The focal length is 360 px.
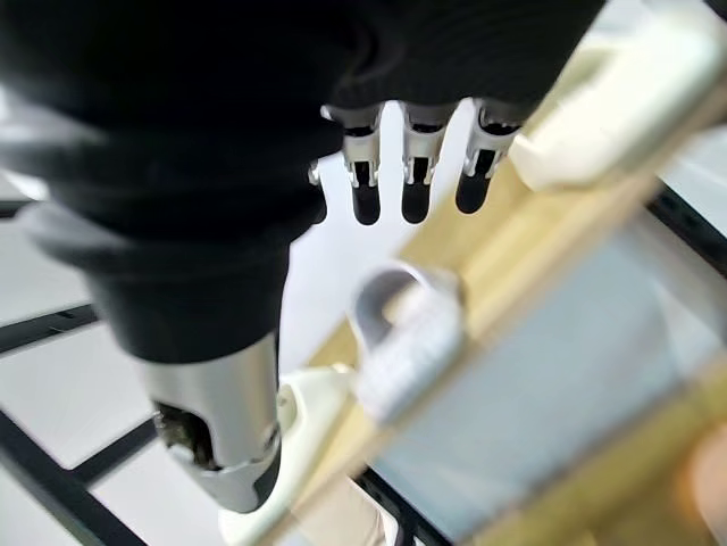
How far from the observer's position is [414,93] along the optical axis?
0.067 m

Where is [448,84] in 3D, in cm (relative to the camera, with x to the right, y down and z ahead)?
(1.8, -3.7, 6.4)

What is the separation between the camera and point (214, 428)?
80mm

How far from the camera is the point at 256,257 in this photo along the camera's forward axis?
5.8 cm

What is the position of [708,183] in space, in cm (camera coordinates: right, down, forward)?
(33.5, -10.0, 32.9)

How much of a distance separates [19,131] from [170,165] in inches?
0.72

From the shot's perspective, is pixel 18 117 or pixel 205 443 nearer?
pixel 18 117

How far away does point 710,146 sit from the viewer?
0.331m

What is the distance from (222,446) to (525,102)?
0.327 feet

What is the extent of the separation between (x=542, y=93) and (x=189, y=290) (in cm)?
7.4

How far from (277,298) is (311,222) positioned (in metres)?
0.017

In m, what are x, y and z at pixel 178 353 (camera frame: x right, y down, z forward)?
(-0.030, 0.011, 0.064)

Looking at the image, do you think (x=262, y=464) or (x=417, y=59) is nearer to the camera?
(x=417, y=59)

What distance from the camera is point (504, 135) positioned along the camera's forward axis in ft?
0.368

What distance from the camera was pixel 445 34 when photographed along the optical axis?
52 mm

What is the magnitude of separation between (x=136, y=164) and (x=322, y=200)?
0.104 ft

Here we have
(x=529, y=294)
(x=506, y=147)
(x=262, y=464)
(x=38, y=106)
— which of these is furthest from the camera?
(x=529, y=294)

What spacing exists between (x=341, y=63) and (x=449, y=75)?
0.022 metres

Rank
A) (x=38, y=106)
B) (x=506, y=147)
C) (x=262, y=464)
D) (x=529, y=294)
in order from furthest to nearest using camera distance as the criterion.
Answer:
(x=529, y=294) > (x=506, y=147) > (x=262, y=464) > (x=38, y=106)

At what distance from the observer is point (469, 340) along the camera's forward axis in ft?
0.817

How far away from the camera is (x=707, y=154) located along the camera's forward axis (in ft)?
1.094

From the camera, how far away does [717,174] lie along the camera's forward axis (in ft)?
1.071

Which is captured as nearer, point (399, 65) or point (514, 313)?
point (399, 65)
